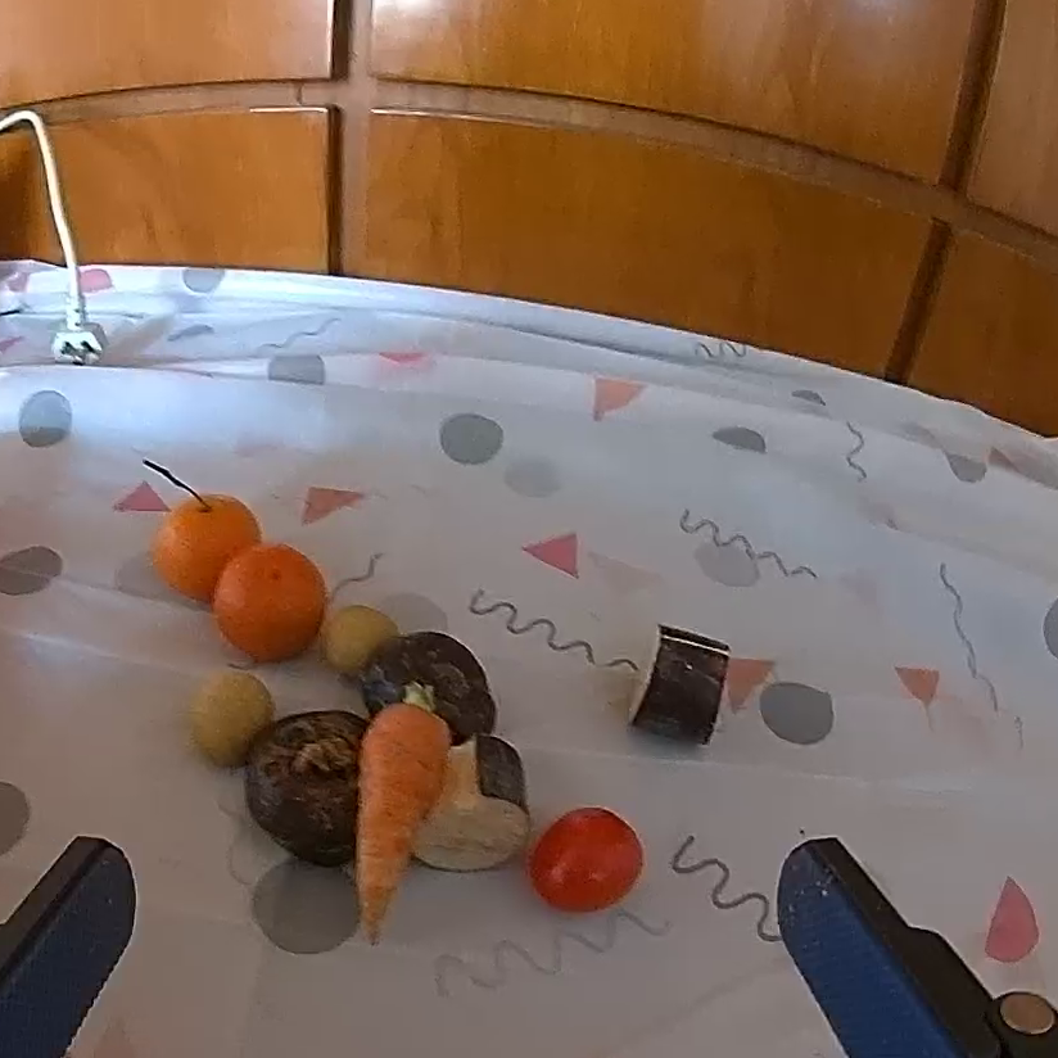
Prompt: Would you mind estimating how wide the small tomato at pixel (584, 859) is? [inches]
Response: 1.2 inches.

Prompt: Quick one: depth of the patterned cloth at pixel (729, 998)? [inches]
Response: 7.4 inches.

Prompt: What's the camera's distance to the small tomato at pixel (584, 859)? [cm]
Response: 20.0 centimeters.

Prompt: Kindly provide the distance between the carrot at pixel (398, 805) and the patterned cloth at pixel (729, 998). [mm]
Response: 106 millimeters.

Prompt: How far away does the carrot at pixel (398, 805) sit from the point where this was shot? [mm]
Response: 195 millimeters.

